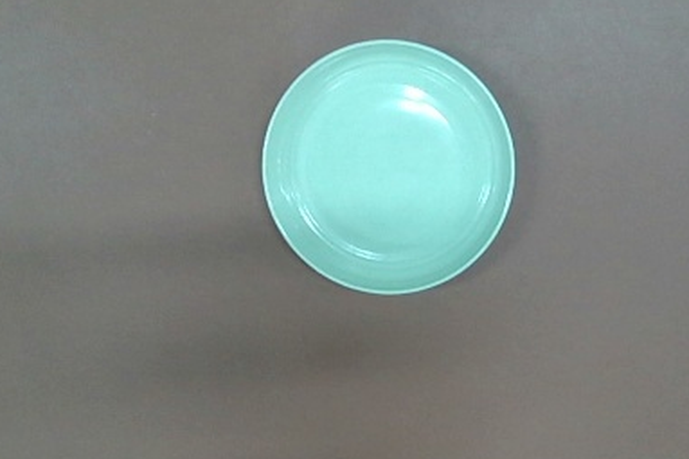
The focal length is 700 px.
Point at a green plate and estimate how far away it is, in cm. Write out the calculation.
Position in the image: (389, 166)
Edge pixels: (261, 167), (515, 167)
Apparent size = 515 - 261 = 254 px
True size ≈ 19.9 cm
Depth = focal length * true size / apparent size = 700 * 19.9 / 254 = 54.8 cm
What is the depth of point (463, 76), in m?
0.528
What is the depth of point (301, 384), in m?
0.612
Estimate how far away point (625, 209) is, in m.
0.567
